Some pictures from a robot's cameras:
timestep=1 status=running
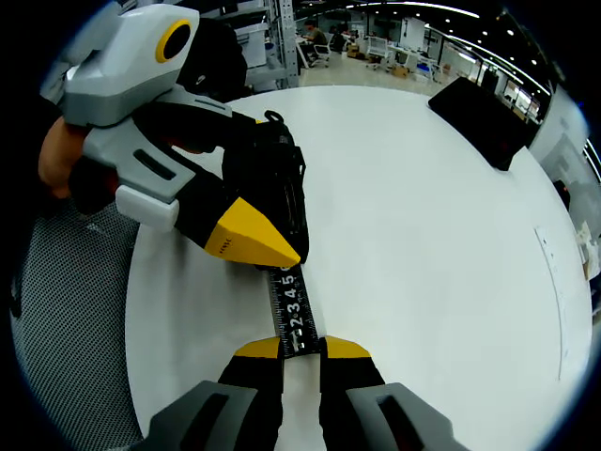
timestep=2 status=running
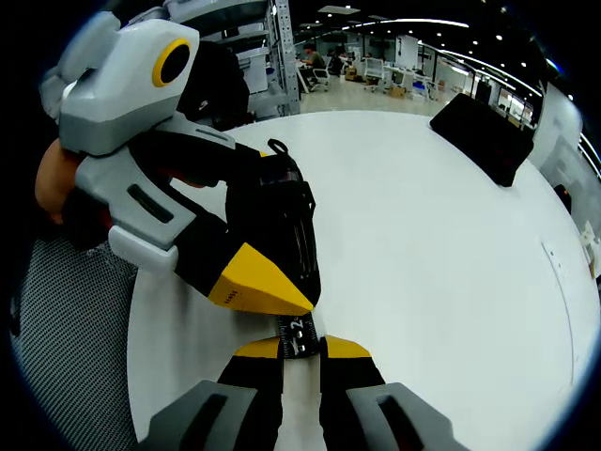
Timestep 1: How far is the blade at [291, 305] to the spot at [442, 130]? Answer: Roughly 390 mm in a straight line.
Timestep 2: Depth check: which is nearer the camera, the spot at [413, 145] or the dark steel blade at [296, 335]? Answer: The dark steel blade at [296, 335] is closer.
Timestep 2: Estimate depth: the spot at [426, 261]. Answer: Around 155 mm.
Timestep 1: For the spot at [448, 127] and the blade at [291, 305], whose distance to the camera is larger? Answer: Farther: the spot at [448, 127]
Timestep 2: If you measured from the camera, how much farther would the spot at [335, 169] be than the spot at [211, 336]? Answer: I'd say 110 mm.
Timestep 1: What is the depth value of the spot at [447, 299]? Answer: It's roughly 131 mm from the lens.
